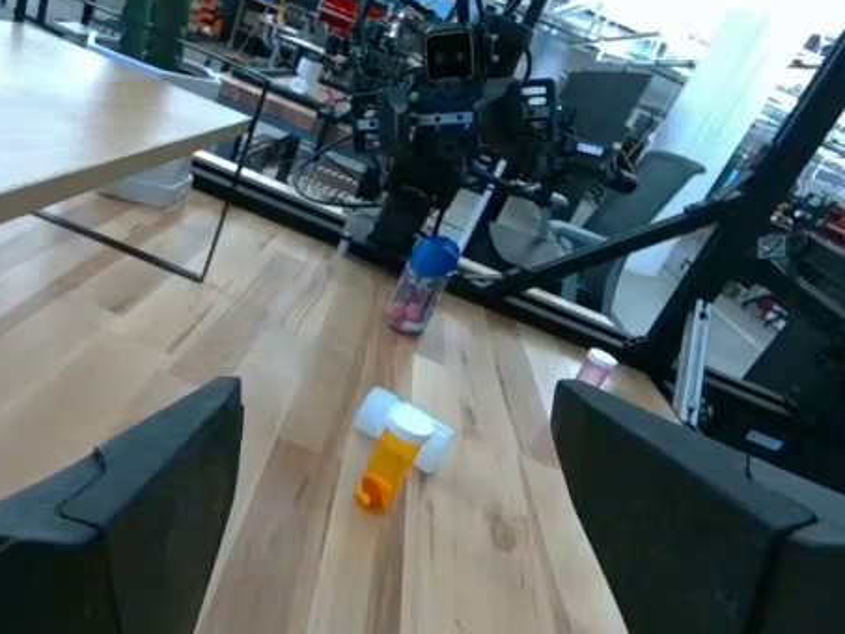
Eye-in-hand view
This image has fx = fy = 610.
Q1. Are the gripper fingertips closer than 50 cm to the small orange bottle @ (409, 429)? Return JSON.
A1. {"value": true}

